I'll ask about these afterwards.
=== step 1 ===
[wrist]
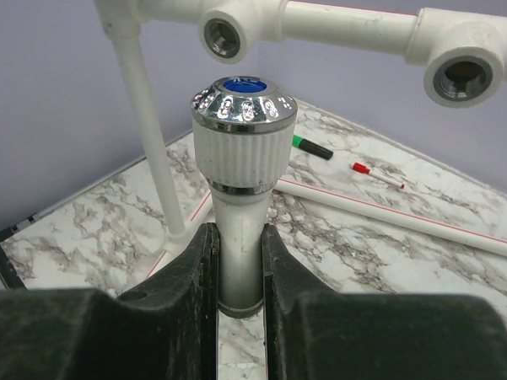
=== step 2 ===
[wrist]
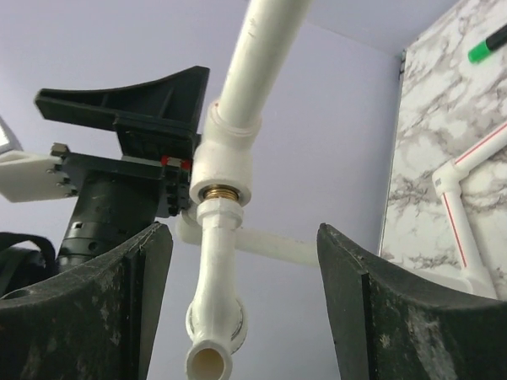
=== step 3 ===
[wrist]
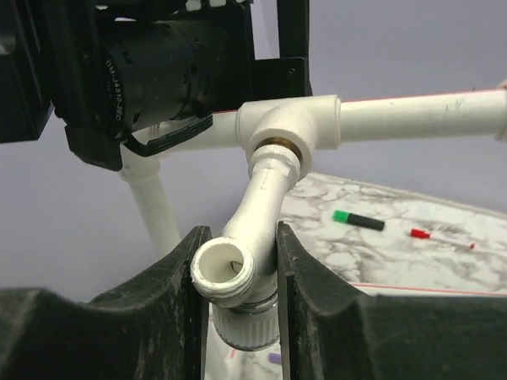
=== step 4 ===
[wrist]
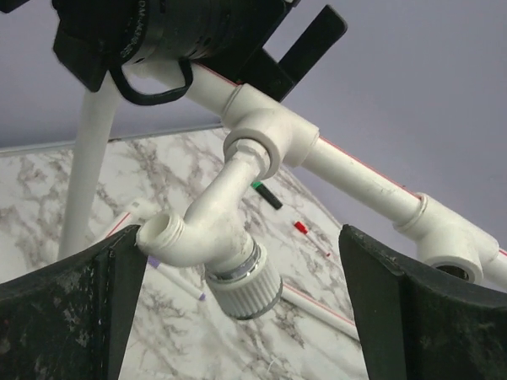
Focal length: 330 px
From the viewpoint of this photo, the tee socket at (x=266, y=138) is 19.6cm away.
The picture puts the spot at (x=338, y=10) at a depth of 73.5cm.
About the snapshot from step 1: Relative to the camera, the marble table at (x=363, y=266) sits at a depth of 52.3cm.
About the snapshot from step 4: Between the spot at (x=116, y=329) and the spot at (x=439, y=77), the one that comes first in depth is the spot at (x=116, y=329).
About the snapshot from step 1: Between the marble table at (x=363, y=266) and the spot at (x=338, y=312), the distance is 52.7cm.
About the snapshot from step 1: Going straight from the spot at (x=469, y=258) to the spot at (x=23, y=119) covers 77.5cm.
